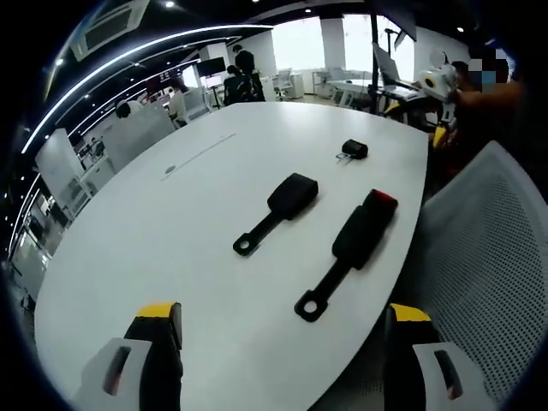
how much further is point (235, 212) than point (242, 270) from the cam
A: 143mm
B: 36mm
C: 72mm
C
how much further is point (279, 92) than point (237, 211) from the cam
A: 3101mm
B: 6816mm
A
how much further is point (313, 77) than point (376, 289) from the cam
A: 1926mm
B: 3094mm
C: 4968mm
B
